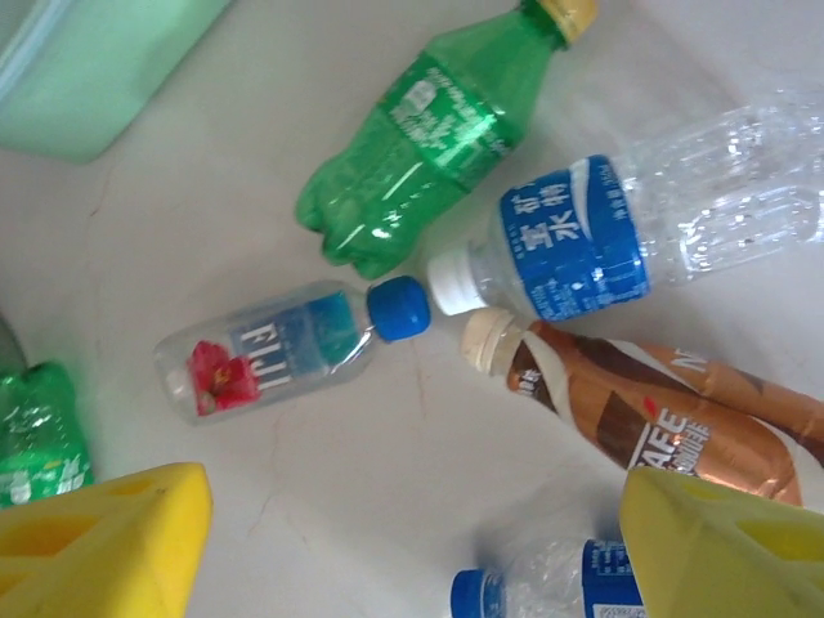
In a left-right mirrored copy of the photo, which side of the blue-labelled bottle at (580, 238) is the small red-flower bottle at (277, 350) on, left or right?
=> right
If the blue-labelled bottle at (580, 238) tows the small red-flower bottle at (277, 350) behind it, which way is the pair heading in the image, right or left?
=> right
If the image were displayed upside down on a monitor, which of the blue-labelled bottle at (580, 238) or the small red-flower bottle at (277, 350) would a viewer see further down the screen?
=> the blue-labelled bottle
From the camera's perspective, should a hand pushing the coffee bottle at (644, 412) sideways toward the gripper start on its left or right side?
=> right
